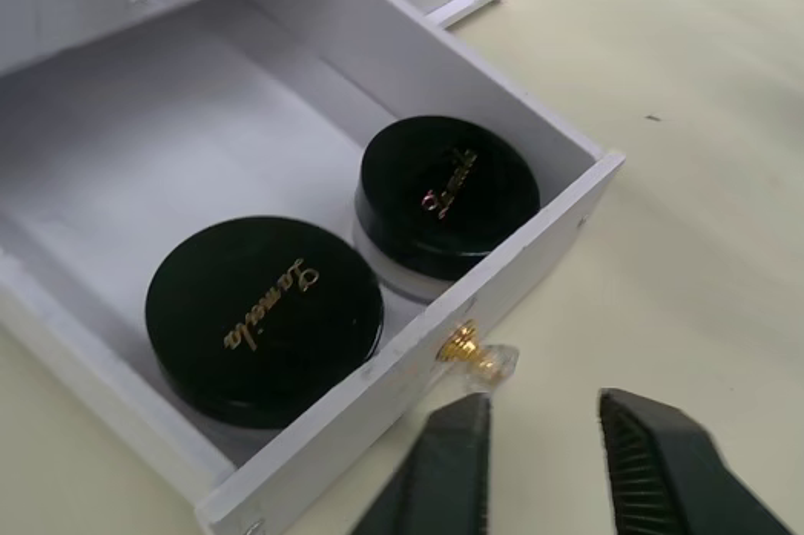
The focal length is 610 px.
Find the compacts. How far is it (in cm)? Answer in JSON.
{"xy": [350, 264], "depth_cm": 15.1}
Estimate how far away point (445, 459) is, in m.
0.075
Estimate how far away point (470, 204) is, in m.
0.169
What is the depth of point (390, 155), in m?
0.173
